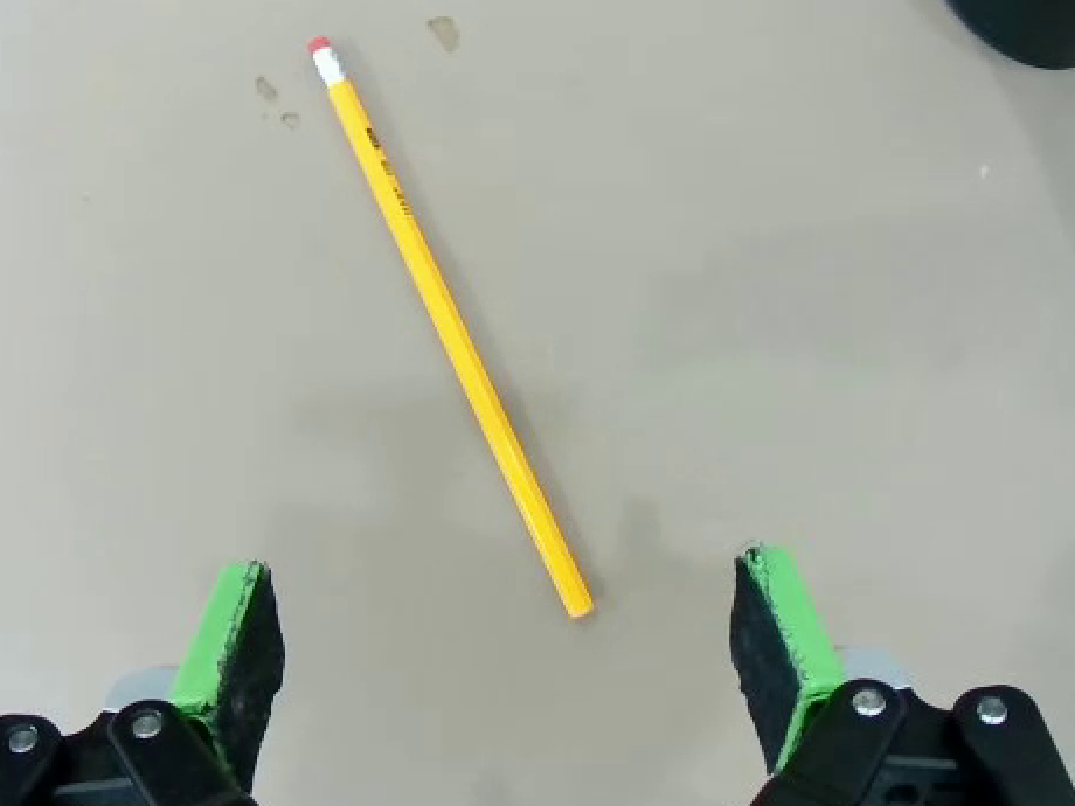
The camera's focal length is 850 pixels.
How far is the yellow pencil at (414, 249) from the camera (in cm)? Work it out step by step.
Actual span ≈ 18.9 cm
Opposite edges: (316, 38), (584, 614)
Span in the image = √((584 - 316)² + (614 - 38)²) = 635 px
Depth = focal length · actual span / span in the image = 850 · 18.9 / 635 = 25.3 cm
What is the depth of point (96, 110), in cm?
26.1
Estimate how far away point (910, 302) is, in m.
0.23
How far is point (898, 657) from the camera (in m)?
0.22
